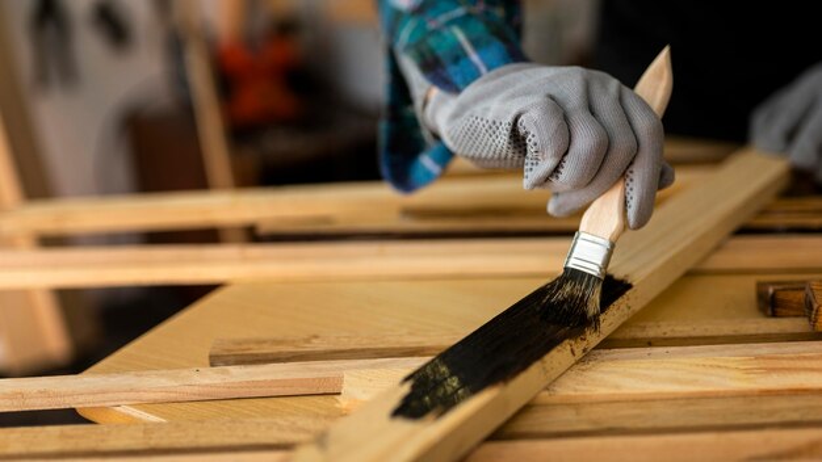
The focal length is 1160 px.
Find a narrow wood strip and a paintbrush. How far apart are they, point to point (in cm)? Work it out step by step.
Narrow wood strip: pixel (327, 348), depth: about 76.9 cm
Paintbrush: pixel (600, 226), depth: about 75.9 cm
Gap across the image: about 19.7 cm
Depth gap = 76.9 - 75.9 = 1.0 cm
Distance = sqrt(gap across the image^2 + depth gap^2) = sqrt(19.7^2 + 1.0^2) = 19.7 cm
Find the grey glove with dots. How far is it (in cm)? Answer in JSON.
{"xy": [558, 134], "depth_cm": 74.1}
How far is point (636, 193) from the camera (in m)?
0.757
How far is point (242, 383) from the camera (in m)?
0.726
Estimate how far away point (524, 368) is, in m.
0.685
